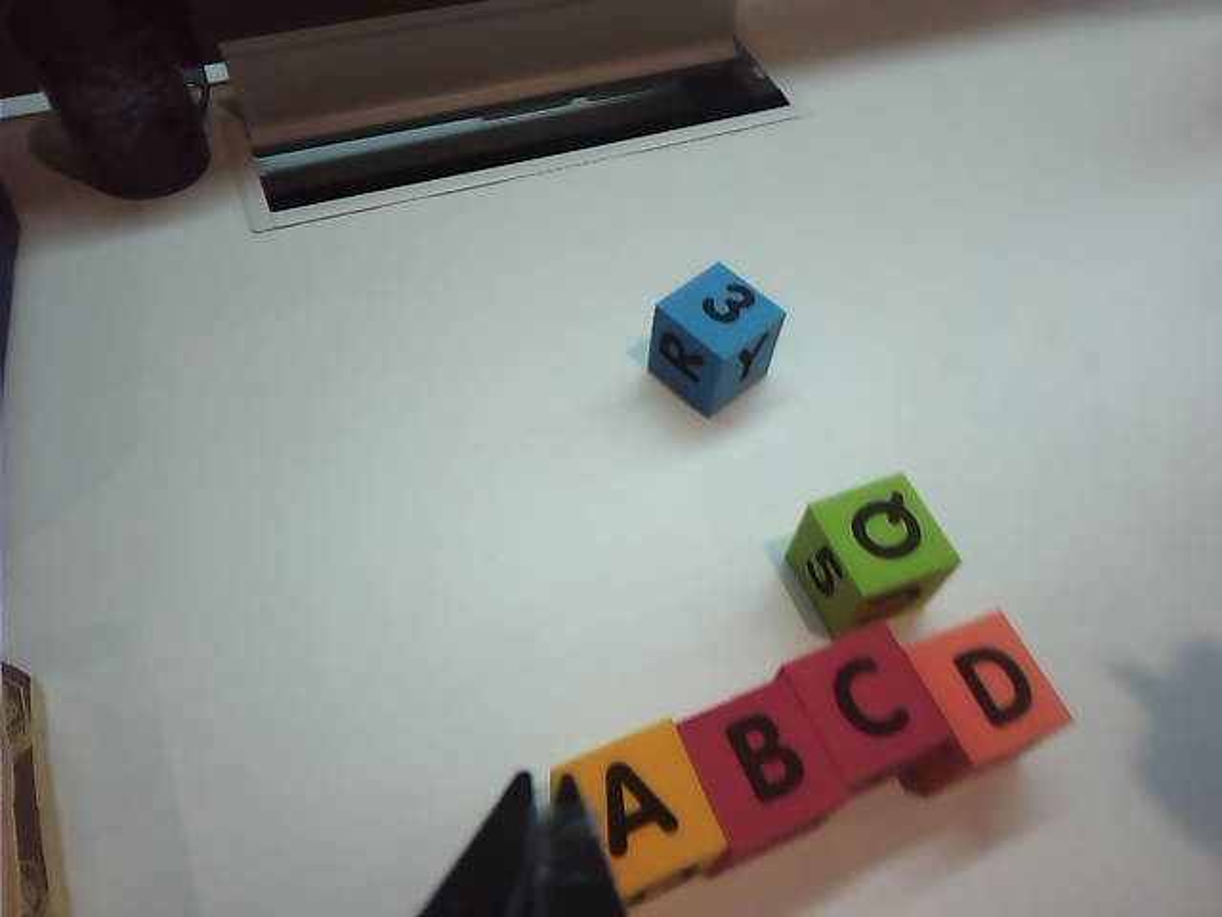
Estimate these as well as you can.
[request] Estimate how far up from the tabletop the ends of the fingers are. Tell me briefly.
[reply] The tool tip's height over the tabletop is 0.284 m.
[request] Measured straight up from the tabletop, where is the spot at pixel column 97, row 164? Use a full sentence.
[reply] The spot at pixel column 97, row 164 is 0.022 m above the tabletop.
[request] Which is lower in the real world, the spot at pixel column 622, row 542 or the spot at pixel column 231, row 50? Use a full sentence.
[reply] Of the spot at pixel column 622, row 542 and the spot at pixel column 231, row 50, the spot at pixel column 622, row 542 is lower.
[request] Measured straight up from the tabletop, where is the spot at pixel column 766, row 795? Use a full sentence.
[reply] Relative to the tabletop, the height of the spot at pixel column 766, row 795 is 0.051 m.
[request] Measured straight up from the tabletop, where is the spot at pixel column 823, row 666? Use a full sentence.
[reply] Measured up from the tabletop, the spot at pixel column 823, row 666 is at 0.050 m.
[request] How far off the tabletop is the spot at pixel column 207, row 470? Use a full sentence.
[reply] The spot at pixel column 207, row 470 is 0.000 m above the tabletop.
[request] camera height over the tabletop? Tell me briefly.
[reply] The lens's height over the tabletop is 0.384 m.
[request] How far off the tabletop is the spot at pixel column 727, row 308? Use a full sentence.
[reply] The spot at pixel column 727, row 308 is 0.050 m above the tabletop.
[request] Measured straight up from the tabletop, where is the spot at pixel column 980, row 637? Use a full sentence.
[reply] Relative to the tabletop, the height of the spot at pixel column 980, row 637 is 0.051 m.
